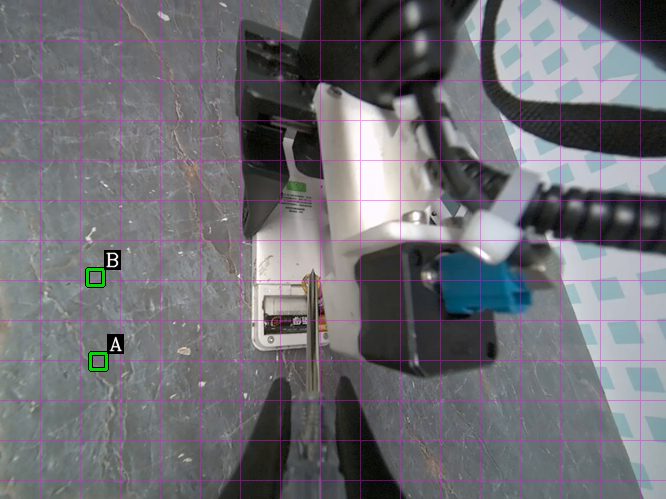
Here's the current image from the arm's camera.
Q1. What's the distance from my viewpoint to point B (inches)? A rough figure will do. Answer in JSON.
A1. {"estimate_in": 5}

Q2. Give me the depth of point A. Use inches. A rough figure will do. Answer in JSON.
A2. {"estimate_in": 5}

